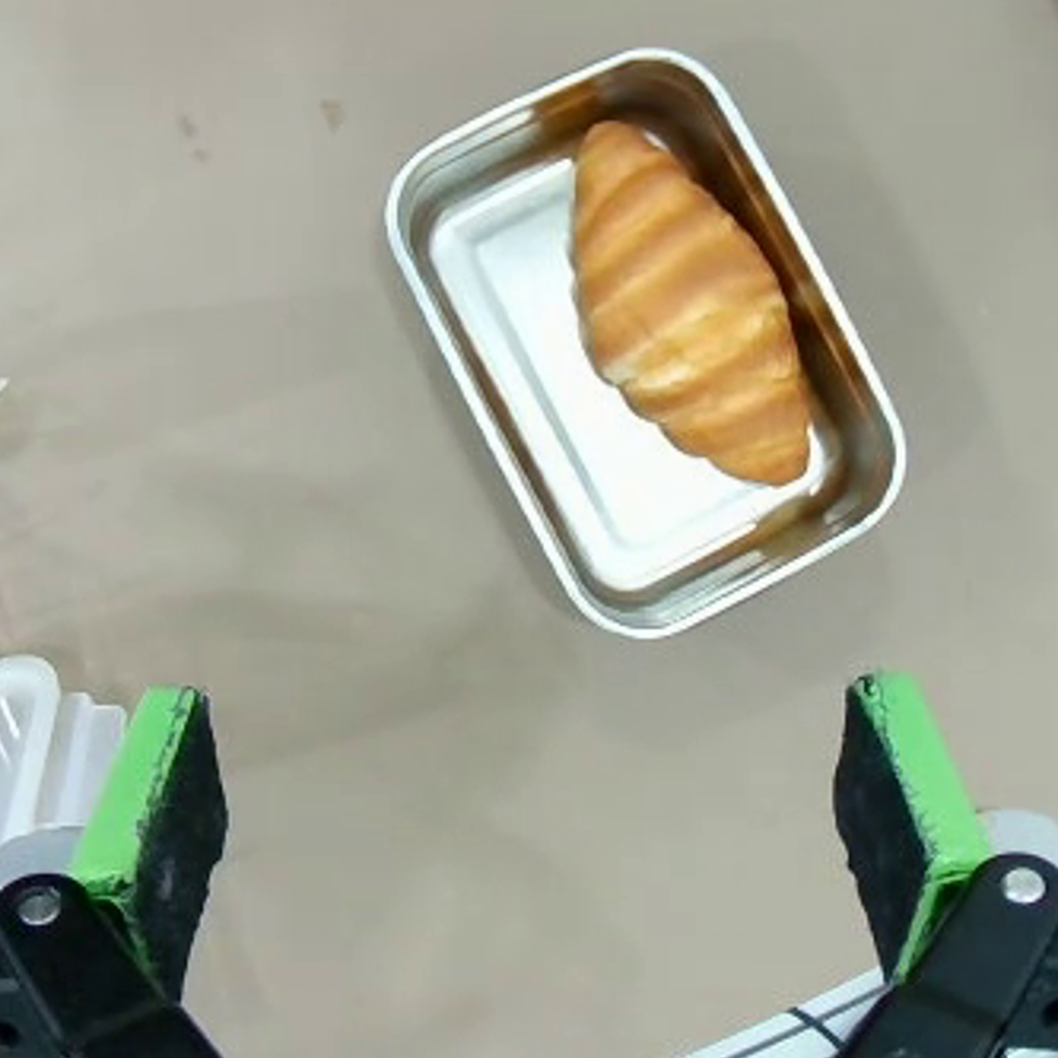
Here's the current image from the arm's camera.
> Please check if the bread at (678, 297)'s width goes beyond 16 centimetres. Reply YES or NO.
NO
